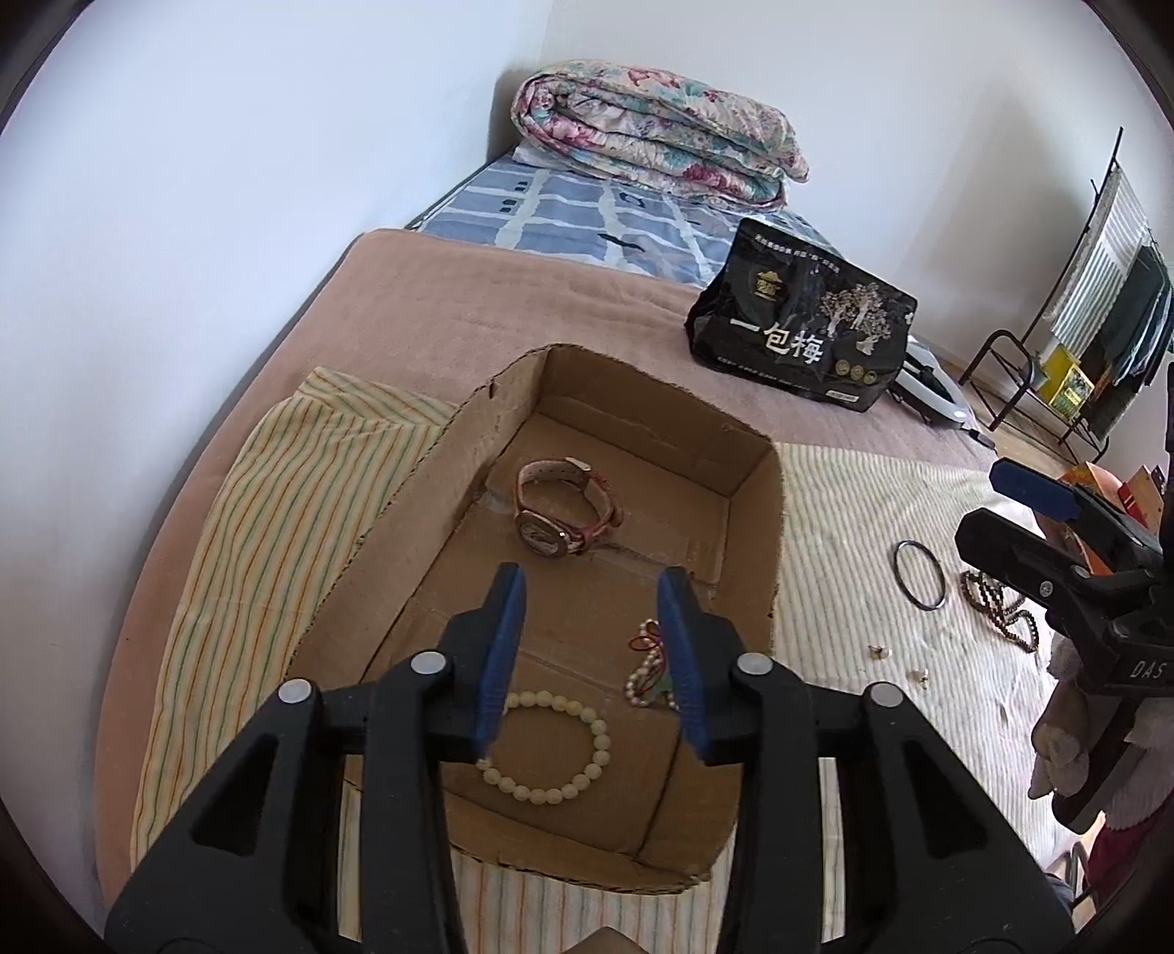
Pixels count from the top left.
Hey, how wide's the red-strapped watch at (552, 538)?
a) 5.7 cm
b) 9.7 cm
a

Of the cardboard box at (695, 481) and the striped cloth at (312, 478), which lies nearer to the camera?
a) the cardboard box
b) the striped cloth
b

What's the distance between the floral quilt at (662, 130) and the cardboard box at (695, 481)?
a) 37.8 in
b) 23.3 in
a

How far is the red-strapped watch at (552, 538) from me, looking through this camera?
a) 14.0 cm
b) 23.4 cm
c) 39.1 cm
b

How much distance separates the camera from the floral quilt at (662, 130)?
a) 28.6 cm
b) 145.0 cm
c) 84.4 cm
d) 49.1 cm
c

